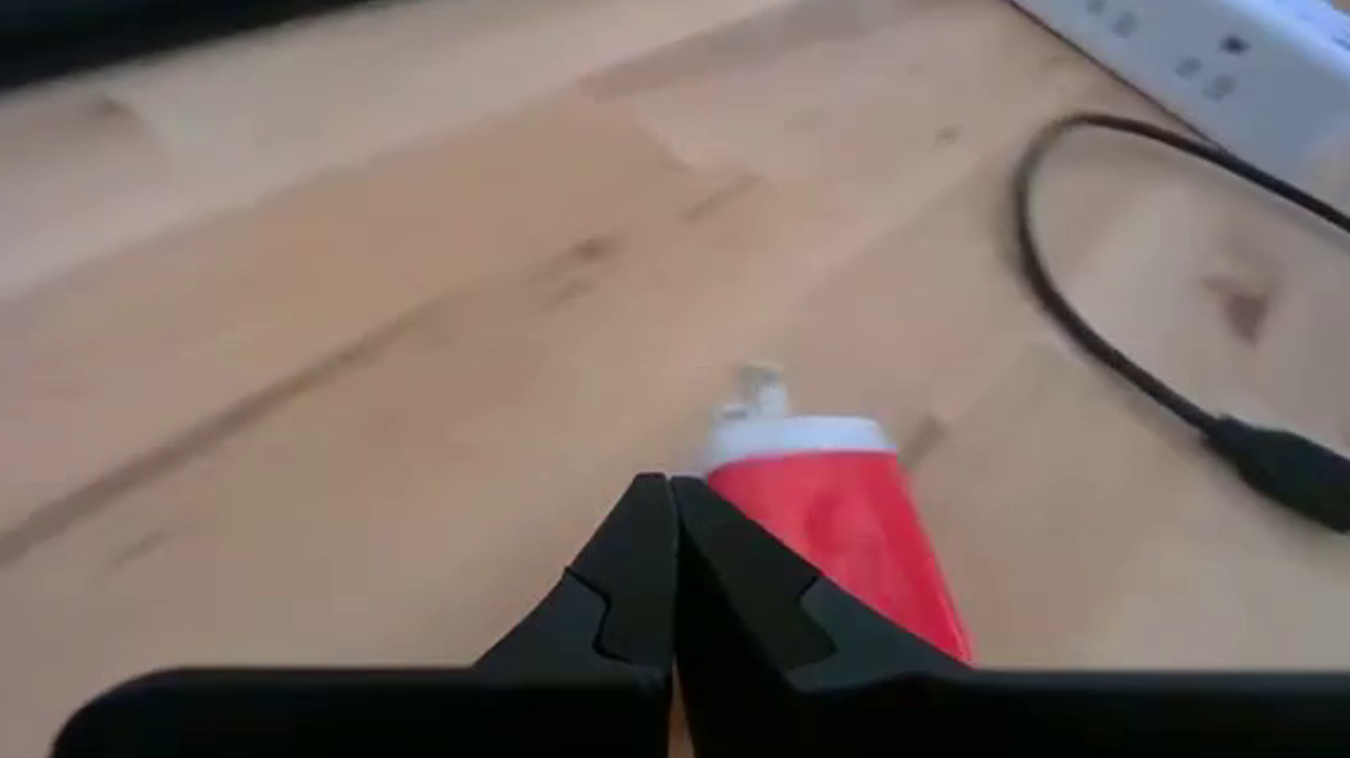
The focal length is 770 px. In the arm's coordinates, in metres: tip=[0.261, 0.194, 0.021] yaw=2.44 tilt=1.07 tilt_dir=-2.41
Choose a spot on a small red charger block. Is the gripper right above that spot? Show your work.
Small red charger block: pixel (843, 541)
Going straight down, the gripper lands at: (630, 590)
Offset right in the picture ≈ 0.023 m
Offset up in the picture ≈ -0.004 m
Picture right, in the arm's axes = (cos(yaw), sin(yaw)) = (cos(2.44), sin(2.44)) = (-0.764, 0.645)
Picture up, in the arm's axes = (-sin(yaw), cos(yaw)) = (-0.645, -0.764)
Move = offset right × picture right + offset up × picture up = 0.023 × (-0.764, 0.645) + (-0.004) × (-0.645, -0.764) = (-0.015, 0.018) m
Target = tip + move = (0.261, 0.194) + (-0.015, 0.018) = (0.246, 0.212) m
Length of the move = √((-0.015)² + 0.018²) = 0.023 m
Lined up (within 0.02 m)? 0.023 ≥ 0.02, so no
